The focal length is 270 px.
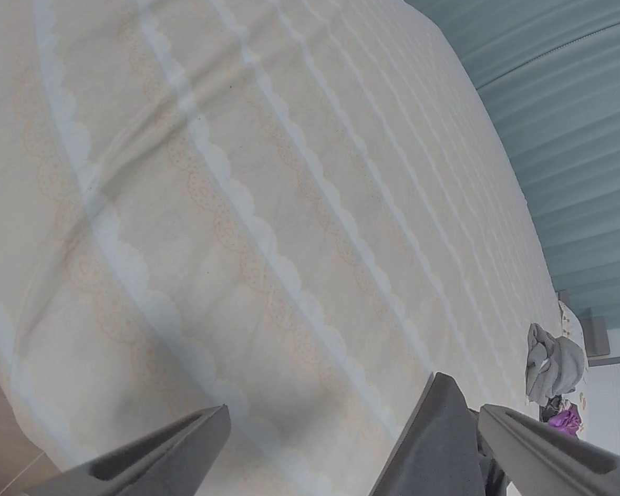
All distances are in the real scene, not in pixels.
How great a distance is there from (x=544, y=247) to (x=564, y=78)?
949 mm

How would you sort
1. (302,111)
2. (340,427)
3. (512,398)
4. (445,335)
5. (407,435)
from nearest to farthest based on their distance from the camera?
(340,427) < (407,435) < (302,111) < (445,335) < (512,398)

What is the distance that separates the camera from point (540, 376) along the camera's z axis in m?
0.41

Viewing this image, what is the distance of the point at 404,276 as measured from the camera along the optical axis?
0.824 feet

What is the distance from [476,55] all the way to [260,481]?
5.732 ft

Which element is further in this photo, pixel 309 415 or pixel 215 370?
pixel 309 415

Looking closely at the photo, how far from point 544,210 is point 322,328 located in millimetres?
1646

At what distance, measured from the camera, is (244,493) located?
0.374 ft

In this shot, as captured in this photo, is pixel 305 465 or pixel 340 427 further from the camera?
pixel 340 427

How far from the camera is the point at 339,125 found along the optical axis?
0.26m

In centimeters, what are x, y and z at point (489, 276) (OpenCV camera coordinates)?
(30.7, 4.3, 40.5)

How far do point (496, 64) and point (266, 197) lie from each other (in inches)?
62.73

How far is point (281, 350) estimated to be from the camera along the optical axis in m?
0.16

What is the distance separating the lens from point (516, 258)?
57.5 cm

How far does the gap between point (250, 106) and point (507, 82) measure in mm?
1544

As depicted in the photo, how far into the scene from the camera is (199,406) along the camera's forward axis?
12.1 cm

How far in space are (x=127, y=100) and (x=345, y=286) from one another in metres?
0.19

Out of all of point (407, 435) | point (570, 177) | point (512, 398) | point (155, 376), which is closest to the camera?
point (155, 376)

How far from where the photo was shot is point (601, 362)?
91.2 centimetres

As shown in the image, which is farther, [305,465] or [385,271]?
[385,271]

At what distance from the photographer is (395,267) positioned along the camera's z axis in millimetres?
248

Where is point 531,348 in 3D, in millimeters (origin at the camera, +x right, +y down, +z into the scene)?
(510, 225, 477)

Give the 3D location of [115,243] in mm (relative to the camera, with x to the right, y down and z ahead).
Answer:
(-96, -4, 123)
